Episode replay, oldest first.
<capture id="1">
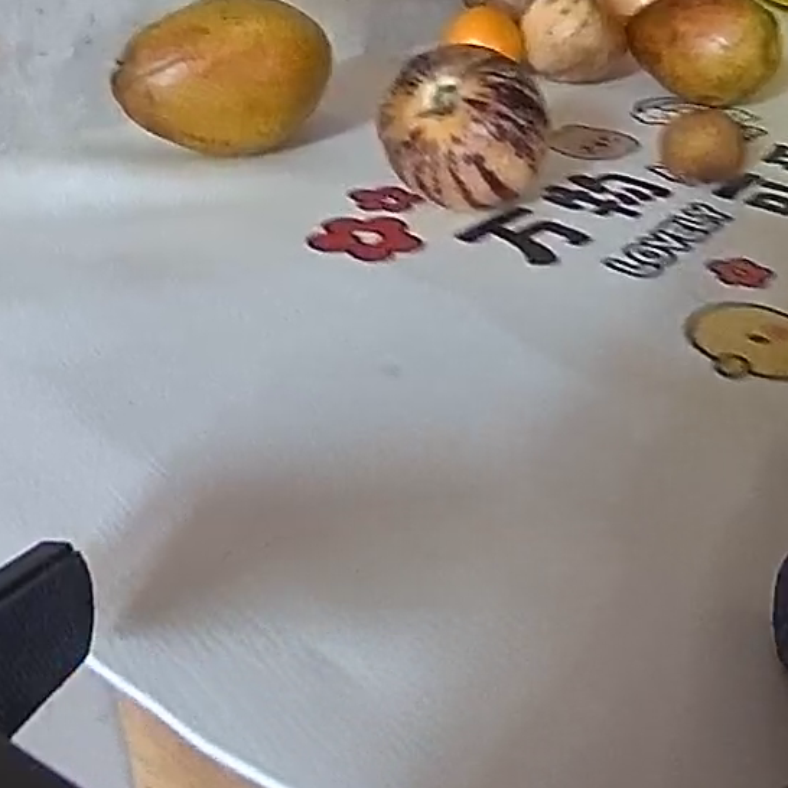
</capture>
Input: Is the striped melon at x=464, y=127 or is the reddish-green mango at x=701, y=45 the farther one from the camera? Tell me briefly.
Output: It's the reddish-green mango.
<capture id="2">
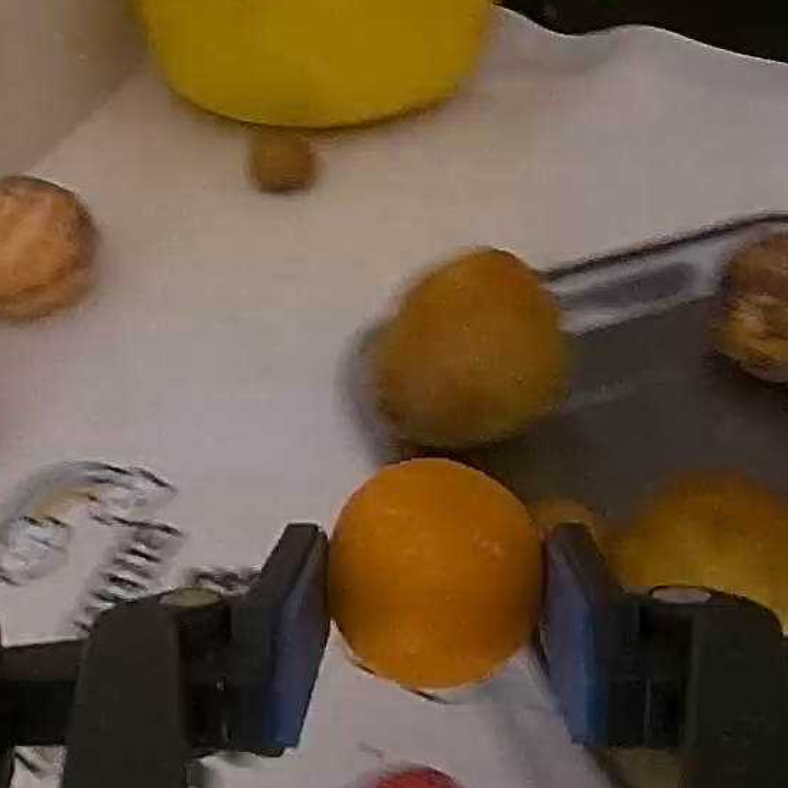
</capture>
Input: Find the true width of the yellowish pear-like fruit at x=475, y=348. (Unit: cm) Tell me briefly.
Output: Around 6.1 cm across.
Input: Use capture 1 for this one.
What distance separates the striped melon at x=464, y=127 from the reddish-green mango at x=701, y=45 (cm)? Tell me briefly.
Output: They're about 16.9 cm apart.
